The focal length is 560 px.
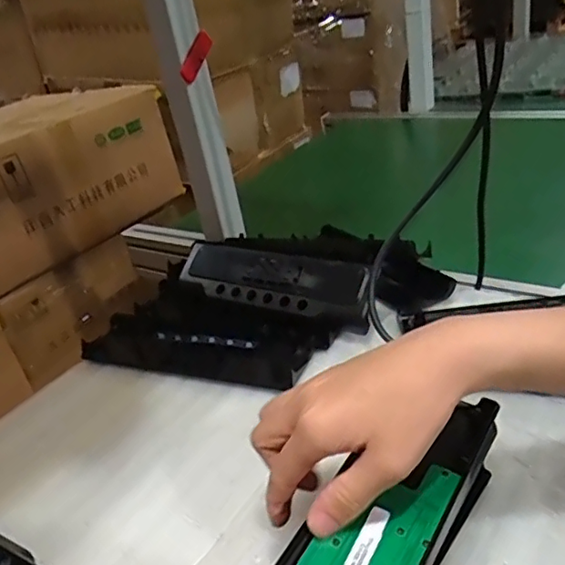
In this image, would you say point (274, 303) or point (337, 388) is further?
point (274, 303)

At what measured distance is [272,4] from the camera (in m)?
1.48

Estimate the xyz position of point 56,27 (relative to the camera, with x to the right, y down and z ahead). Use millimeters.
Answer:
(-593, -667, 1475)

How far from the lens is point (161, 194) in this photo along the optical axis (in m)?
1.31

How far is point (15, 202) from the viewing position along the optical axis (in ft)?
3.42

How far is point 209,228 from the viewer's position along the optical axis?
71.7 centimetres

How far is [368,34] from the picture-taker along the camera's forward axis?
6.886ft

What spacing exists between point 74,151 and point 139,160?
15.6 cm

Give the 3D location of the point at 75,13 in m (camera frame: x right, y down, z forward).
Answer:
(-0.522, -0.678, 1.417)

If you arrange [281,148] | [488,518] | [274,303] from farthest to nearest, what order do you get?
[281,148]
[274,303]
[488,518]

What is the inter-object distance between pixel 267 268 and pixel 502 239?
815mm

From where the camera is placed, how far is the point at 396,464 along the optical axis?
280 mm

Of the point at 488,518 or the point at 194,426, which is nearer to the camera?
the point at 488,518

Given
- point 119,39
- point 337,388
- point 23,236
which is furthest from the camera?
point 119,39

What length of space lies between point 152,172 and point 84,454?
0.90 m

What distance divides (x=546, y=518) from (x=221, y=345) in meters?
0.33

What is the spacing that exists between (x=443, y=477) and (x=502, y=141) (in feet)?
3.22

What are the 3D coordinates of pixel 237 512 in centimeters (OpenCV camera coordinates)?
(-3.2, 16.3, 39.9)

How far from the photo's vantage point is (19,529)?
0.41 metres

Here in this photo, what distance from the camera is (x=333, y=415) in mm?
293

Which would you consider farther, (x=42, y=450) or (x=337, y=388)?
(x=42, y=450)

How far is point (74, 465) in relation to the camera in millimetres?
474

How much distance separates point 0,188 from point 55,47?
69.8 cm
